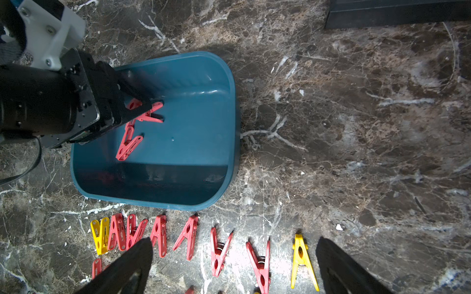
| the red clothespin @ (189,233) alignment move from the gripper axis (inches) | left 2, then down 4 |
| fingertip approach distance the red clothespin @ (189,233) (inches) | 4 |
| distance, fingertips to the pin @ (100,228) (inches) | 12 |
